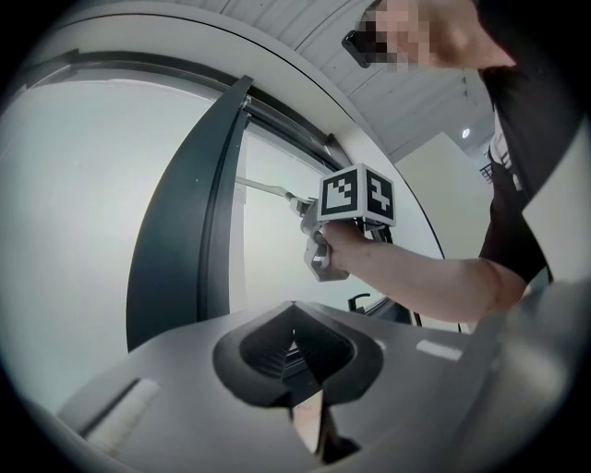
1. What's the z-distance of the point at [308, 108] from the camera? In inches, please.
36.8 inches
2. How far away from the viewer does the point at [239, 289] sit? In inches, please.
9.8 inches
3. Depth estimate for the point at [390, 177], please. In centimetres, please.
74.7 centimetres
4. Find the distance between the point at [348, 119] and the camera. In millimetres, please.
1037 millimetres
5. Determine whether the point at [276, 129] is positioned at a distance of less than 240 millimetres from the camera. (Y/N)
N
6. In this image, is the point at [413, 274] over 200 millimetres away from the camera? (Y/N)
N
